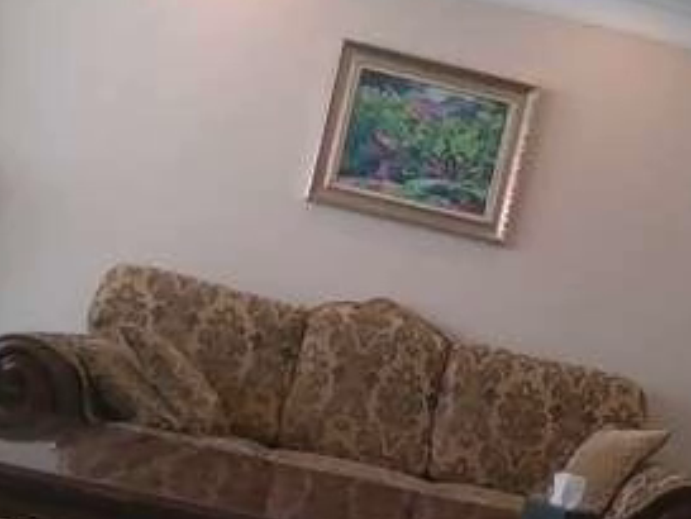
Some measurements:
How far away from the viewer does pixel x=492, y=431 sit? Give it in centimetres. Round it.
It's roughly 352 cm from the lens.

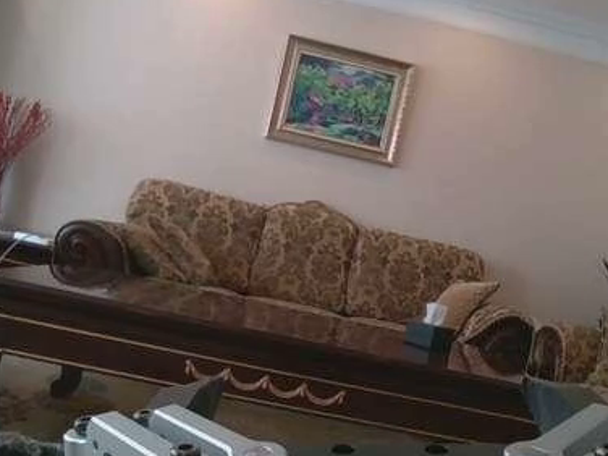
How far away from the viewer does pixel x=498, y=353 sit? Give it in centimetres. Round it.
It's roughly 297 cm from the lens.

